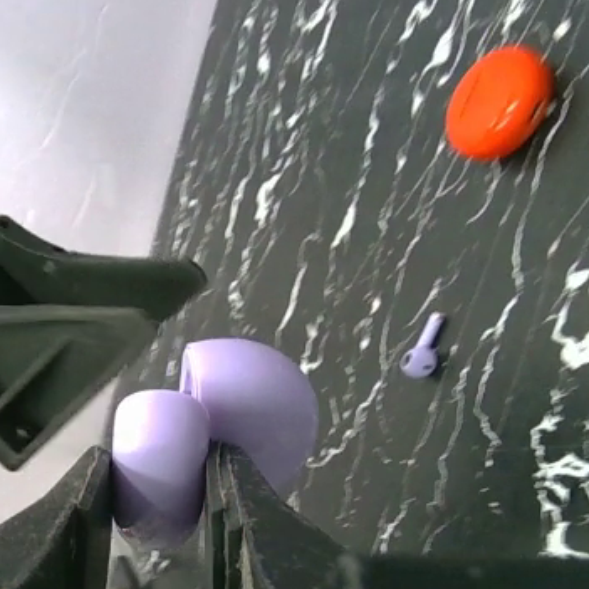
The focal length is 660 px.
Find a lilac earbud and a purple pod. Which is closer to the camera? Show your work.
Lilac earbud: pixel (420, 359), depth ~ 31.8 cm
Purple pod: pixel (158, 427), depth ~ 12.9 cm
Depths: 12.9 < 31.8
Closer: purple pod
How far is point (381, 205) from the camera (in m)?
0.384
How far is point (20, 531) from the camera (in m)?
0.092
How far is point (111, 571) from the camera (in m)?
0.686
